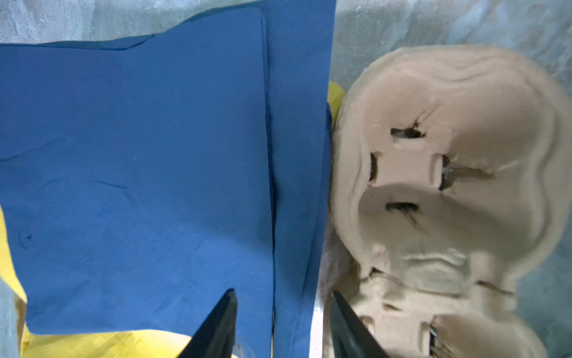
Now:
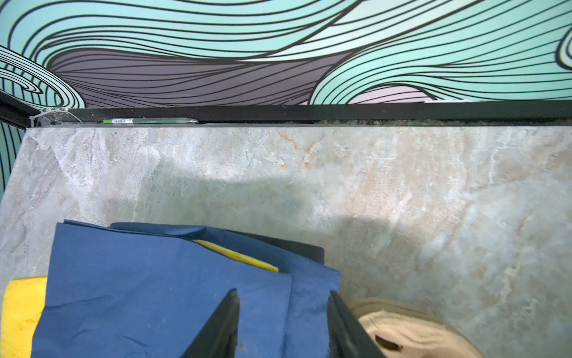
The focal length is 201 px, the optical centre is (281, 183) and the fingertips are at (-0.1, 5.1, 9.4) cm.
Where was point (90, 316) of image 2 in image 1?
[49, 164]
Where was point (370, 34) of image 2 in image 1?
out of view
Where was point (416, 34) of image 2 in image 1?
out of view
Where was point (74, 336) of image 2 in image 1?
[41, 188]
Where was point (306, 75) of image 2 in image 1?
out of view
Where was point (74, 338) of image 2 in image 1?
[42, 190]
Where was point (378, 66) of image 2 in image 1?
out of view
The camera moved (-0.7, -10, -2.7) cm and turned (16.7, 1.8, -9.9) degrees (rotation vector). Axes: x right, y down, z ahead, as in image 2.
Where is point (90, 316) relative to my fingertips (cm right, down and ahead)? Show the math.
Same point in image 1: (49, 164)
Lens distortion: small
With the camera's turn undone = (49, 164) rotated by (-16.7, -1.8, 9.9) degrees = (39, 182)
Parallax in y = 182 - 316 = -134 px
Pixels from centre = 182 - 183 = -1 px
Depth = (focal length * move down - pixels from centre * move ahead) / parallax = (201 * (-10) - (-1) * (-2.7)) / (-134) = (-2010 - 2.7) / (-134) = -2012.7 / (-134) = 15.0 cm
Right of the camera ≈ -14.4 cm
Down from the camera ≈ 9.3 cm
Offset = (right, down, depth) - fingertips = (-14.4, 9.3, 15.0) - (-0.1, 5.1, 9.4) = (-14.3, 4.2, 5.6) cm
Between the fingers? no
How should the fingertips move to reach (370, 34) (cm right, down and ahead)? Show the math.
Same point in image 1: out of view, so can't triangulate
Estimated depth ≈ 18.6 cm
Right of the camera ≈ 8.2 cm
Down from the camera ≈ -13.0 cm
Offset = (right, down, depth) - fingertips = (8.2, -13.0, 18.6) - (-0.1, 5.1, 9.4) = (8.3, -18.1, 9.2) cm
Between the fingers? no
